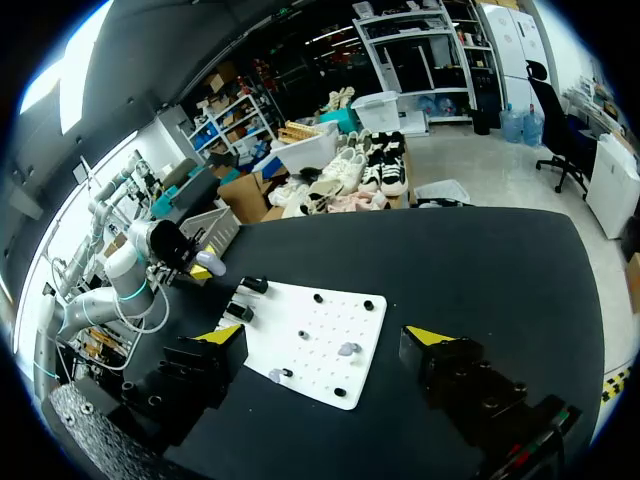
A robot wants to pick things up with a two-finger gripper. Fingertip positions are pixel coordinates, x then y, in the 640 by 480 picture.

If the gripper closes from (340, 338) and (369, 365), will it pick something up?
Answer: Yes

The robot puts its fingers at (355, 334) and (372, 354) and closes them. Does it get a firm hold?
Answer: No

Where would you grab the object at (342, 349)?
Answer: [[340, 344], [363, 364]]

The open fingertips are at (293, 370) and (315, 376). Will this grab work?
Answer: No

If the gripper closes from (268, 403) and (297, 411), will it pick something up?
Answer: No

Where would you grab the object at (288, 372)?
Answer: [[281, 389], [289, 364]]

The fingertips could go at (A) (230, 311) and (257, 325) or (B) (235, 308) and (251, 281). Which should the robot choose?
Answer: A

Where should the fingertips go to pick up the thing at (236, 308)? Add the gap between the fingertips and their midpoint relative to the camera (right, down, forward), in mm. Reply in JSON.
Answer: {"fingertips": [[230, 316], [259, 316]], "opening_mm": 76, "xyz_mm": [-143, 117, 344]}

